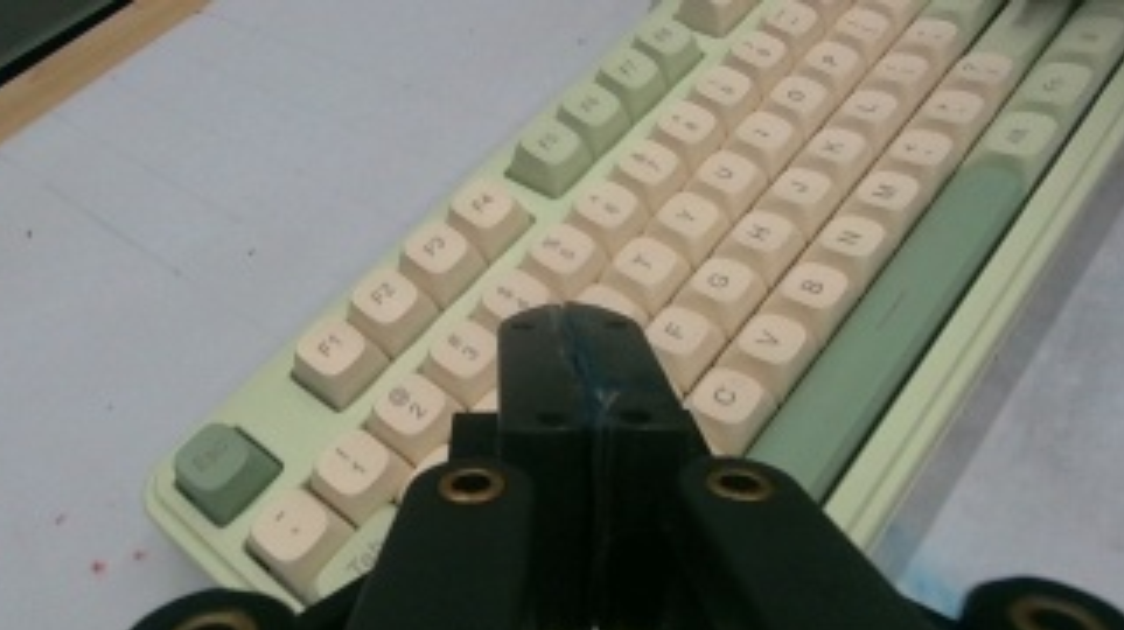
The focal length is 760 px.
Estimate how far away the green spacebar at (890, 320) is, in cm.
16.8
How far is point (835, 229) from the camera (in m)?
0.188
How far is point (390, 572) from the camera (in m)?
0.066
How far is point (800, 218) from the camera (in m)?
0.194
